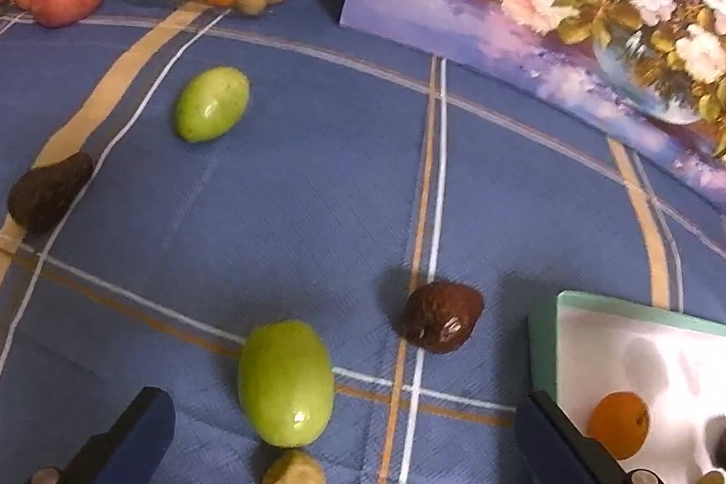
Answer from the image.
> how wide the green fruit at [284, 368] is? Report lengths in inches. Number only.
1.4
